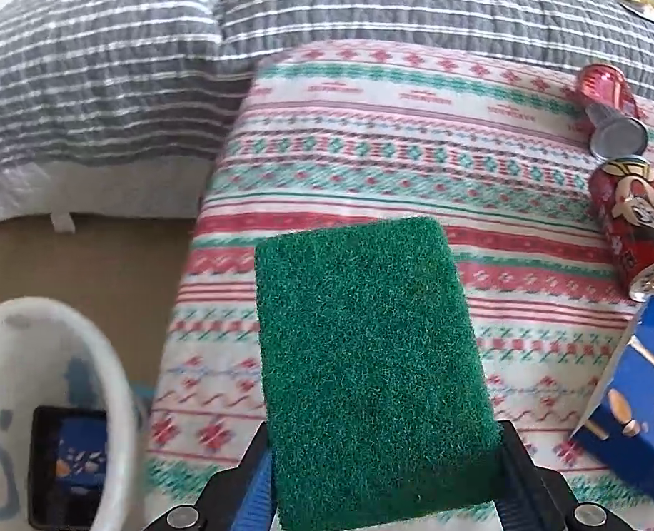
If you measured straight from the spot at pixel (53, 328) to the spot at pixel (281, 389) with a ruler, what would you get?
8.2 in
If you measured straight from the spot at pixel (622, 93) to the spot at pixel (30, 386) with a ruler, what would you get?
21.4 in
If you measured straight from the spot at pixel (305, 85) to the spot at pixel (581, 39) with a ruler, what would you get?
11.2 in
How far away does the spot at pixel (281, 389) sit from the point where this was shot?
4.3 in
Depth estimate for the spot at pixel (53, 328), please.
9.4 in
Tell me the distance from the viewpoint to the spot at pixel (30, 386).
11.2 in
